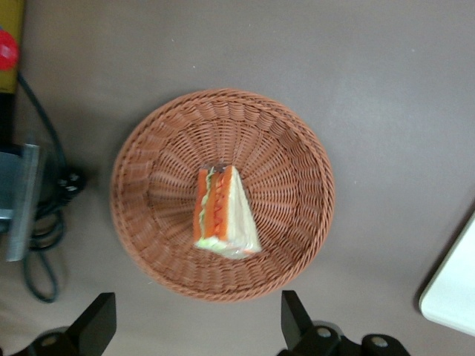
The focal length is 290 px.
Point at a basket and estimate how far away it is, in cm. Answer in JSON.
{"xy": [297, 186], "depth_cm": 41.9}
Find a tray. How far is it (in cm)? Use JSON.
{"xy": [454, 289], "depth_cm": 48.4}
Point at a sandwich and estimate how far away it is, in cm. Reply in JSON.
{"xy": [223, 213], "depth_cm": 32.3}
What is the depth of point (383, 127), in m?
0.416
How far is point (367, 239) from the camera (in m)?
0.458
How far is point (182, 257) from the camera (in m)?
0.428
